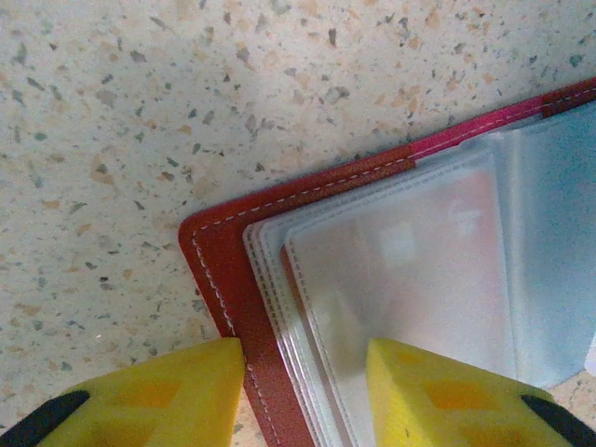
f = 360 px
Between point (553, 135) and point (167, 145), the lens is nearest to point (167, 145).
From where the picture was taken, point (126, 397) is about 2.6 in away.
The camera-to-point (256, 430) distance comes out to 4.1 in.
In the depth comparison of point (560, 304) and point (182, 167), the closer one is point (182, 167).
